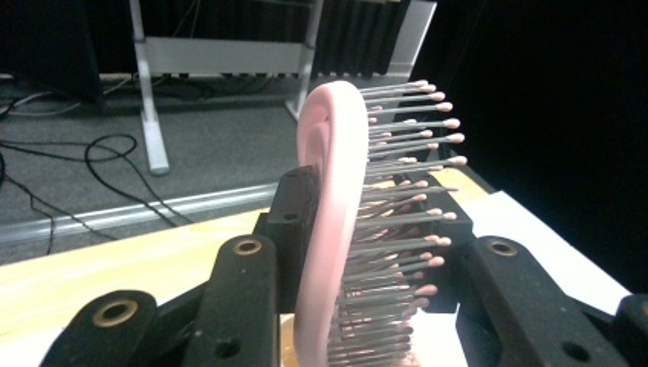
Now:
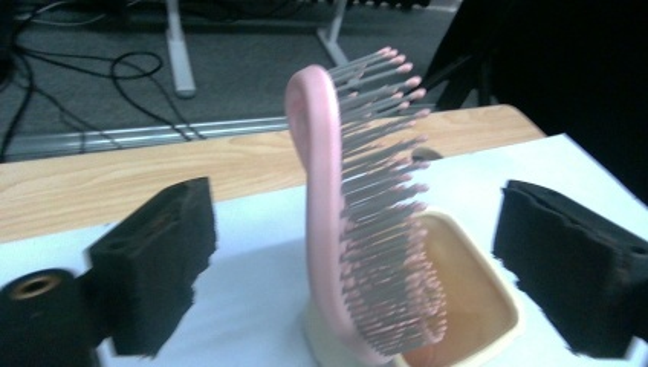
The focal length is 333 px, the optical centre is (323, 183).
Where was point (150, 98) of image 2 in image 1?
[124, 178]
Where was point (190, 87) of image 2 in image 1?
[164, 165]
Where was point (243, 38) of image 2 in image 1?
[216, 115]
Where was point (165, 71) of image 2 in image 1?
[140, 150]
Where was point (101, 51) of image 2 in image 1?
[76, 136]
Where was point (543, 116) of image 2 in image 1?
[498, 167]
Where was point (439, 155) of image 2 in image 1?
hidden
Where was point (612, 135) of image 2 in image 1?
[558, 180]
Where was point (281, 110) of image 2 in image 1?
[254, 180]
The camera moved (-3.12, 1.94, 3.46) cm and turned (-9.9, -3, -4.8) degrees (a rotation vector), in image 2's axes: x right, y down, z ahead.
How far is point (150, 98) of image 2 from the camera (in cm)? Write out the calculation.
Match in image 1: (124, 178)
Lens distortion: small
With the camera's turn undone = (124, 178) rotated by (9.9, 3, 4.8) degrees = (146, 105)
Parallax in y = 105 - 98 = 7 px, too small to triangulate
Depth by eye ~ 123.3 cm
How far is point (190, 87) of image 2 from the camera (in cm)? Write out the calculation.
Match in image 1: (164, 165)
Lens distortion: small
With the camera's turn undone = (164, 165) rotated by (9.9, 3, 4.8) degrees = (185, 95)
Parallax in y = 95 - 87 = 8 px, too small to triangulate
Depth by eye ~ 125.7 cm
